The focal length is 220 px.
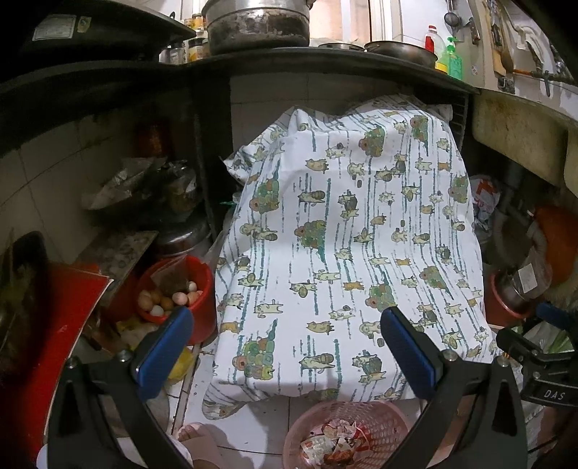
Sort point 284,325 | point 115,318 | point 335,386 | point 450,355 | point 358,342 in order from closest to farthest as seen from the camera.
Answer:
point 450,355
point 335,386
point 358,342
point 284,325
point 115,318

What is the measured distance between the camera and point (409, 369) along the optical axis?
7.5cm

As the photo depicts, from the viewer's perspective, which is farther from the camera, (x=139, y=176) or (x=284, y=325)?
(x=139, y=176)

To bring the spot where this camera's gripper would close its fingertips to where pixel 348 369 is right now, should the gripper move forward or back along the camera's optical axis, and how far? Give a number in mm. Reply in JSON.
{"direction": "forward", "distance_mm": 154}

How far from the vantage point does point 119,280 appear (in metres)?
0.418

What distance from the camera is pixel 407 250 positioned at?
488 millimetres

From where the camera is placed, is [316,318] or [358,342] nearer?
[358,342]

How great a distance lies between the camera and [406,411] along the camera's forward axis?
433mm

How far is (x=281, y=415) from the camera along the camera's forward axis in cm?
46.7

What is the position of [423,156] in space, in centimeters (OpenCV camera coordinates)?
(33.1, -21.1, 43.6)

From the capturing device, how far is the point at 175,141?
0.566 metres

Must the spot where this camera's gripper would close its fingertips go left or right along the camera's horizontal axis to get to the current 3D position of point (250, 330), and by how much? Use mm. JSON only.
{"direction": "left", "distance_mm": 62}

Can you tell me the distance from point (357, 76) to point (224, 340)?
0.902 m

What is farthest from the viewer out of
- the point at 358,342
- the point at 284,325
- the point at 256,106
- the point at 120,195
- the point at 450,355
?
the point at 256,106

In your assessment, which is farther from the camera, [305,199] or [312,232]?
[312,232]

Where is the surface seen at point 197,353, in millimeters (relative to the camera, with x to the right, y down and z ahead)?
(-273, 333, 572)

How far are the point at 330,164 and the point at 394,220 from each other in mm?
218

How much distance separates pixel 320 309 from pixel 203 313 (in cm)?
31.5

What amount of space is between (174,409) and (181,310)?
58.4 centimetres

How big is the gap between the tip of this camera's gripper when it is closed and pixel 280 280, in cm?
31.2

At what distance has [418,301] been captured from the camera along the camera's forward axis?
14.96 inches

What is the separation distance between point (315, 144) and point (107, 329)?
2.035ft

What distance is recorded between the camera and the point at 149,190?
0.512 metres

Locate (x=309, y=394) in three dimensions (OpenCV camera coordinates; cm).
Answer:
(3.4, 23.5, 28.3)

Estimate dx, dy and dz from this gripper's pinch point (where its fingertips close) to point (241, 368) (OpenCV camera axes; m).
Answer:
(-0.069, 0.154, 0.160)

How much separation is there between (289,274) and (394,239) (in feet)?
0.876

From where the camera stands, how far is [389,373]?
0.273m
